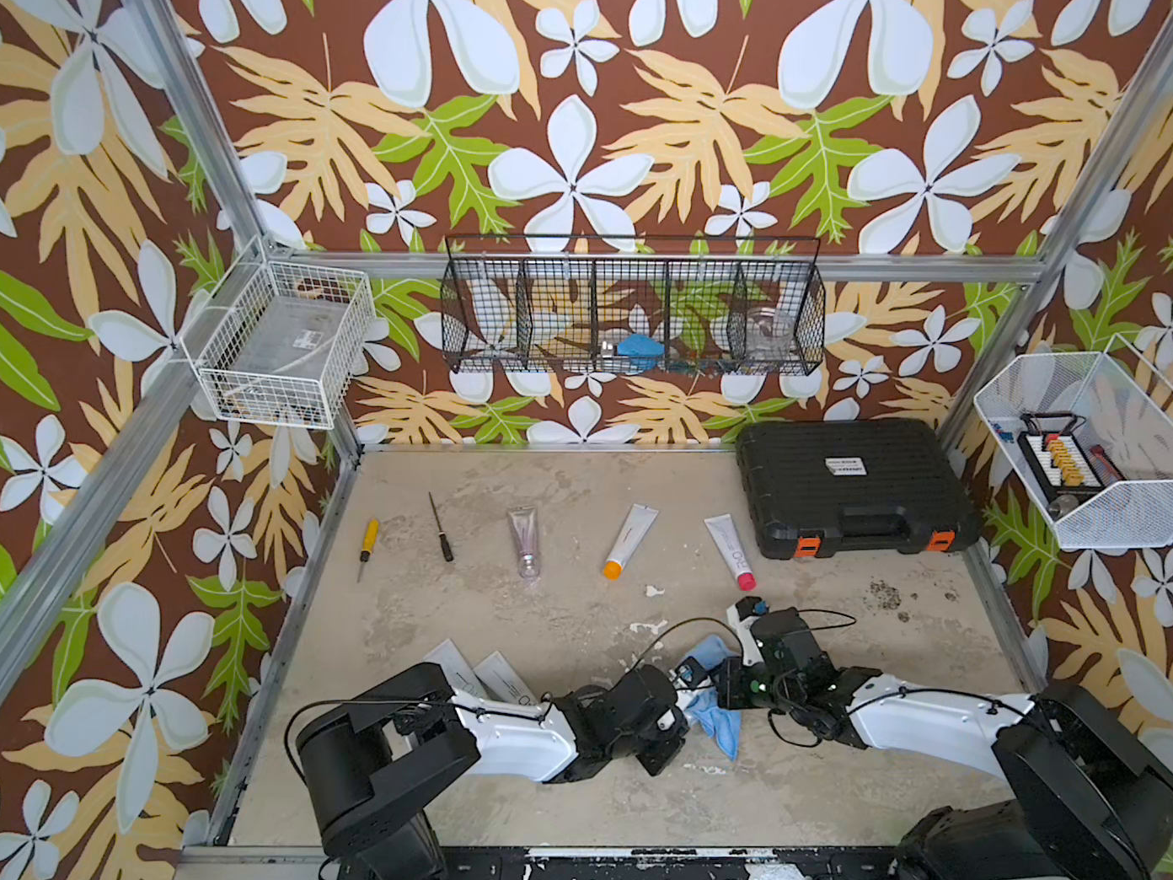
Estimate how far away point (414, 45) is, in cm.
74.3
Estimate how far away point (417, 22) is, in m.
0.727
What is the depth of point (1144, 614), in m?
0.780
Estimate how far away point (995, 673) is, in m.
0.943
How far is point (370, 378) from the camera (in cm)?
114.1
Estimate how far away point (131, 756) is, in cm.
69.4
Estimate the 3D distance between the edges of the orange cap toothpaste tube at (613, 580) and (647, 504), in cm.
16.8
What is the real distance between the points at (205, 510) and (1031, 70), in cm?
120.2
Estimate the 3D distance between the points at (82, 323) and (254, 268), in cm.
31.2
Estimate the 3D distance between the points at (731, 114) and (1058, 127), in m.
0.438
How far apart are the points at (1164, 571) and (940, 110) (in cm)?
64.6
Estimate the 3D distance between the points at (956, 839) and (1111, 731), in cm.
20.6
